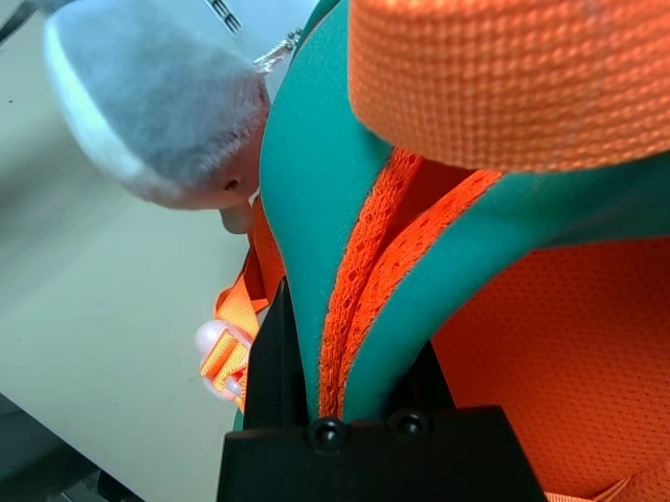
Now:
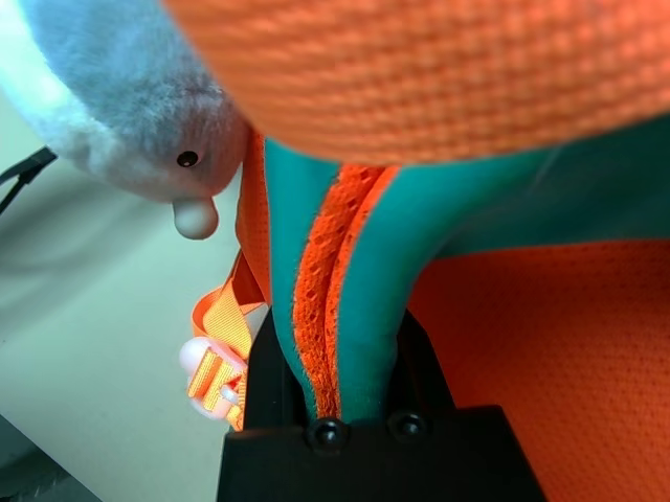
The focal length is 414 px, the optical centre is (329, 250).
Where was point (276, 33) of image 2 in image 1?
moved
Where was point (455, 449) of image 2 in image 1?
on the gripper
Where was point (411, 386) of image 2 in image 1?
on the gripper
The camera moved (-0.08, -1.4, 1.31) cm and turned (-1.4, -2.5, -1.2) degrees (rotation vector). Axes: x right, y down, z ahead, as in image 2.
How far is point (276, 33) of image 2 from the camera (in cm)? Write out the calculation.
Same point in image 1: it moved, so can't triangulate
Depth by eye ≈ 4.7 cm
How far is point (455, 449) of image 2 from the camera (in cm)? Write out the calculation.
Same point in image 1: it moves with the camera, so can't triangulate
Depth by eye ≈ 6.7 cm
